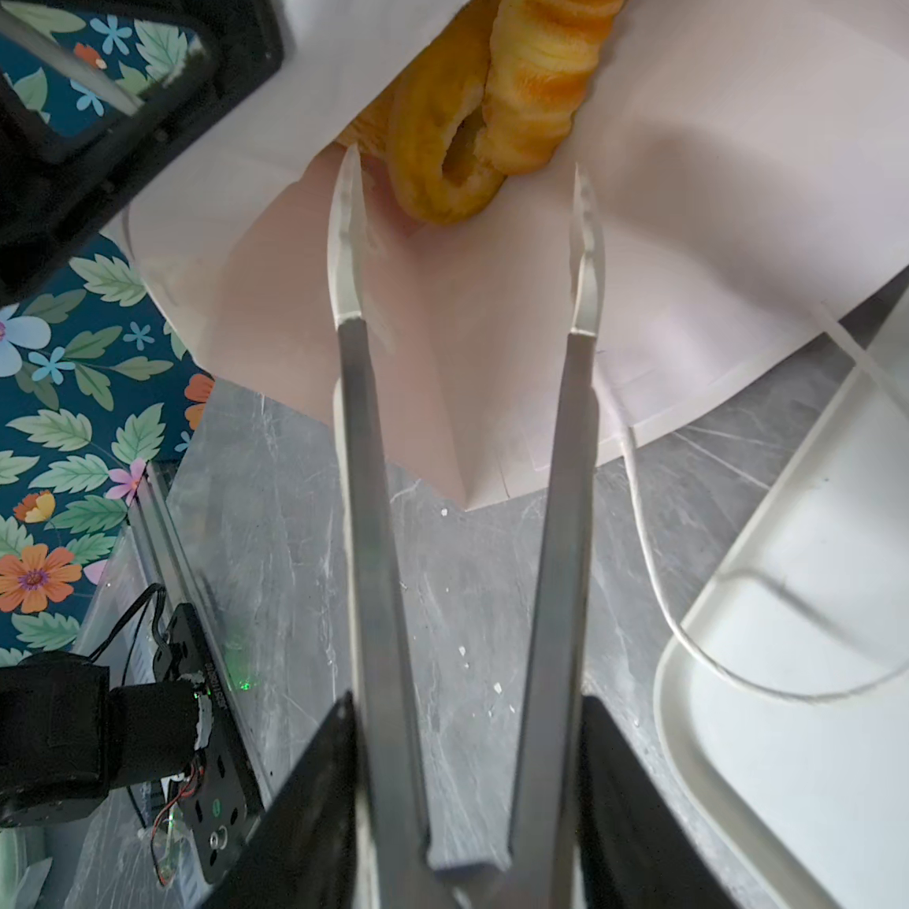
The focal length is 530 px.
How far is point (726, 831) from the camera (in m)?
0.178
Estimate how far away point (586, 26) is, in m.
0.199
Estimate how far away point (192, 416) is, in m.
0.653
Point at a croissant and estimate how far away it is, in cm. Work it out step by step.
Location: (558, 8)
Edge pixels: (492, 34), (589, 76)
Apparent size = sqrt((589 - 492)^2 + (76 - 34)^2) = 106 px
Real size: about 4.1 cm
Depth = focal length * real size / apparent size = 530 * 4.1 / 106 = 20.5 cm
